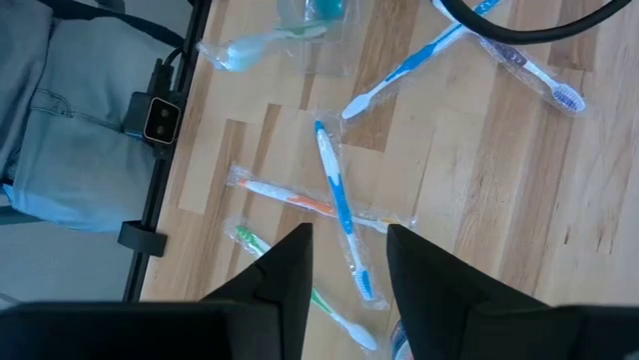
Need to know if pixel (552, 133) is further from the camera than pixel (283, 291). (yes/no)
yes
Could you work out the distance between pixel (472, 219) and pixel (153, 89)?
about 34.7 centimetres
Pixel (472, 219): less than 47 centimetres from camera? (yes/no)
yes
